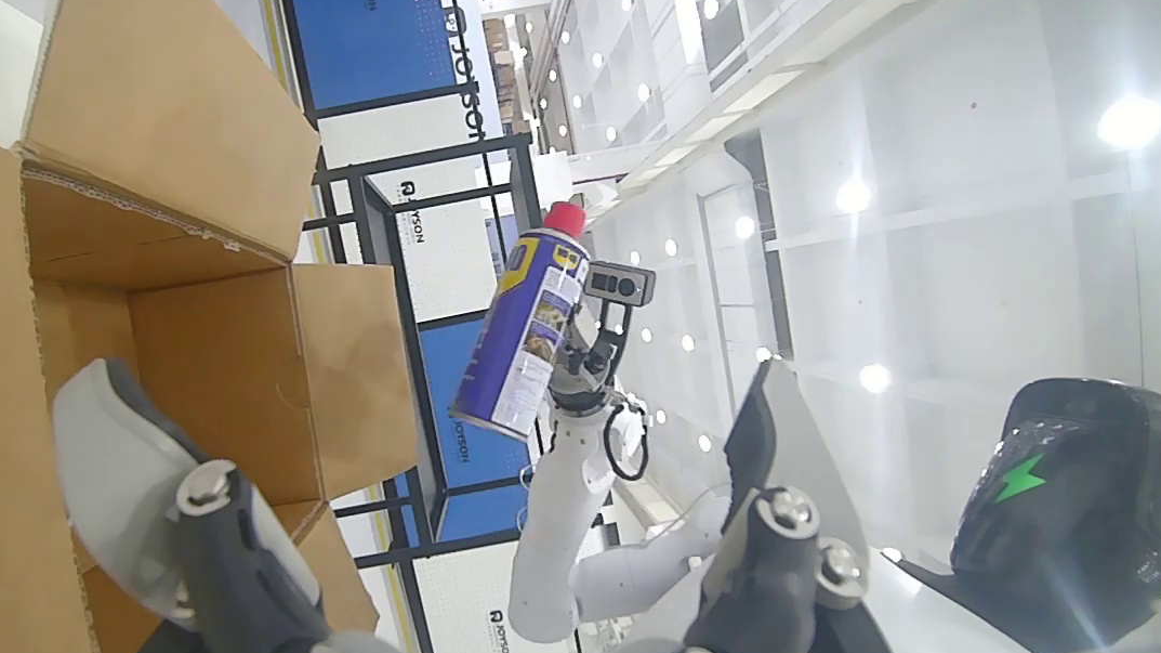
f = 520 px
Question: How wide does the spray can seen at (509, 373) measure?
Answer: I'd estimate 6.1 centimetres.

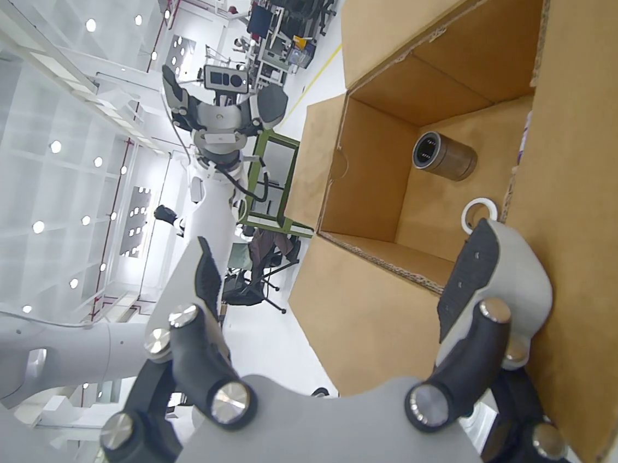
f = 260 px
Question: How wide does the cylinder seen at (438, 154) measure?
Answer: I'd estimate 4.9 centimetres.

